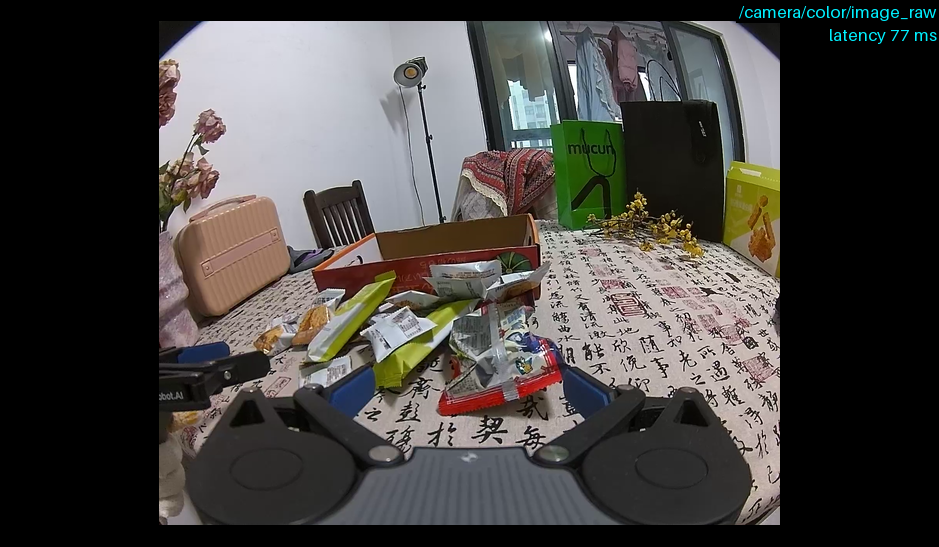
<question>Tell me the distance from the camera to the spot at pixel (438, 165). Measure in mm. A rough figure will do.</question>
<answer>1783 millimetres.</answer>
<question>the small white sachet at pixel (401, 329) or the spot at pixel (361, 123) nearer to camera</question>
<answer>The small white sachet at pixel (401, 329).</answer>
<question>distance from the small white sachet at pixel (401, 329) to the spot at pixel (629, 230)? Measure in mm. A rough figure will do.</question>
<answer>499 millimetres.</answer>
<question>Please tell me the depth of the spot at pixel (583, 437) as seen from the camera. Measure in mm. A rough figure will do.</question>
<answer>61 millimetres.</answer>
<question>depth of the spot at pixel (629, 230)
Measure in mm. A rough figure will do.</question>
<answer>517 millimetres.</answer>
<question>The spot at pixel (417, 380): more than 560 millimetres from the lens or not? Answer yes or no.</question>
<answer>No.</answer>
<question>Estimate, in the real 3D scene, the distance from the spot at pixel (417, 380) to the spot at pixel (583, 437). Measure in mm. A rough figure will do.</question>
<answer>207 millimetres.</answer>
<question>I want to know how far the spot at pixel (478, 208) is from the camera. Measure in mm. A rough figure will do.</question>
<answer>1237 millimetres.</answer>
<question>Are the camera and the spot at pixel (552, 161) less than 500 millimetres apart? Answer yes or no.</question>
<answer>No.</answer>
